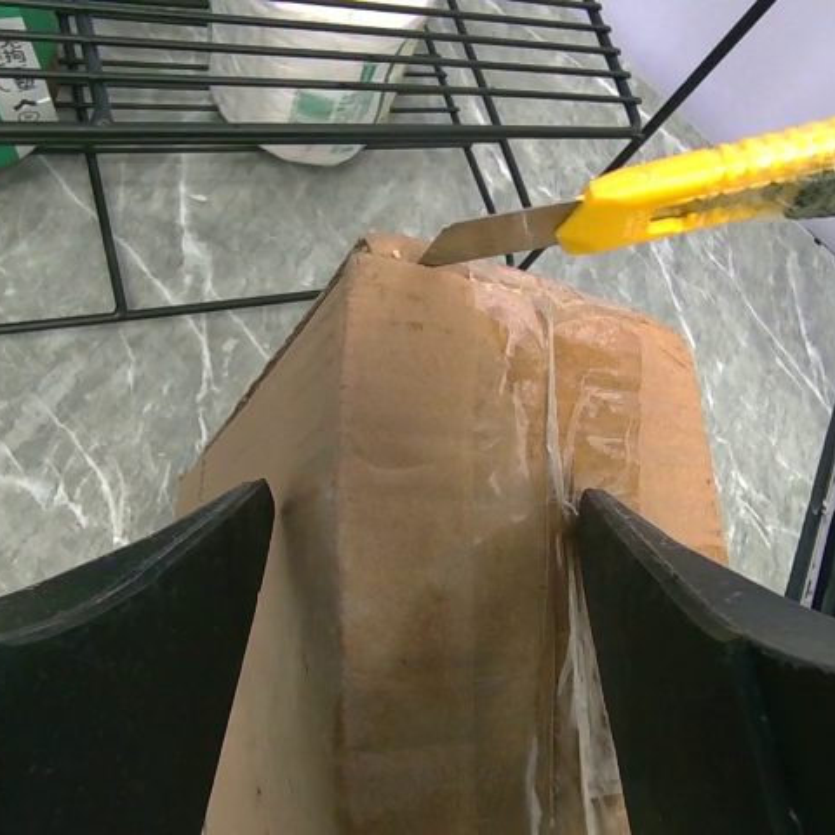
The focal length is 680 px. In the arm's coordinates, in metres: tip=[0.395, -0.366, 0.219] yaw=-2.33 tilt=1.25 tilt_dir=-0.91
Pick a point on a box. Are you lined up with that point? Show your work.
Box: pixel (428, 427)
Going straight down, the gripper lands at: (421, 502)
Error right in the image ≈ -0.007 m
Error up in the image ≈ 0.010 m
Image right, in the arm's axes = (cos(yaw), sin(yaw)) = (cos(-2.33), sin(-2.33)) = (-0.688, -0.725)
Image up, in the arm's axes = (-sin(yaw), cos(yaw)) = (0.725, -0.688)
Move = error right × image right + error up × image up = -0.007 × (-0.688, -0.725) + 0.010 × (0.725, -0.688) = (0.012, -0.002) m
Target = tip + move = (0.395, -0.366) + (0.012, -0.002) = (0.407, -0.368) m
Distance to move = √(0.012² + (-0.002)²) = 0.012 m
Lined up (within 0.02 m)? 0.012 < 0.02, so yes
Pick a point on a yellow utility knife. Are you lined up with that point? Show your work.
Yellow utility knife: pixel (823, 169)
Going straight down, the gripper lands at: (421, 502)
Error right in the image ≈ 0.048 m
Error up in the image ≈ 0.051 m
Image right, in the arm's axes = (cos(yaw), sin(yaw)) = (cos(-2.33), sin(-2.33)) = (-0.688, -0.725)
Image up, in the arm's axes = (-sin(yaw), cos(yaw)) = (0.725, -0.688)
Move = error right × image right + error up × image up = 0.048 × (-0.688, -0.725) + 0.051 × (0.725, -0.688) = (0.004, -0.070) m
Target = tip + move = (0.395, -0.366) + (0.004, -0.070) = (0.399, -0.436) m
Distance to move = √(0.004² + (-0.070)²) = 0.070 m
Lined up (within 0.02 m)? 0.070 ≥ 0.02, so no
